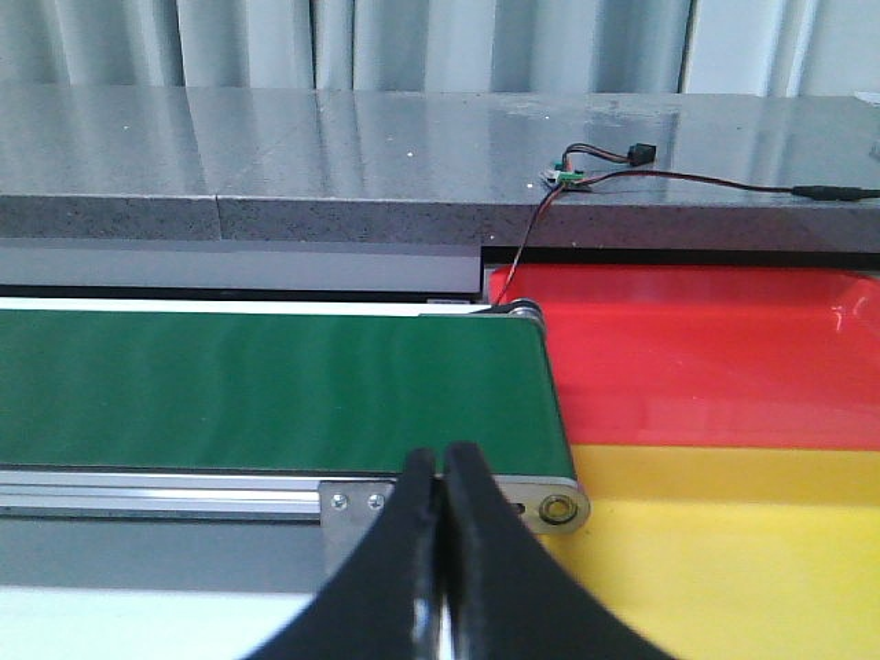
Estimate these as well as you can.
How far am I from the yellow tray near [729, 552], measured at the fingertips? Use mm. No need to be exact. Spell it out. two hundred seventy-seven millimetres
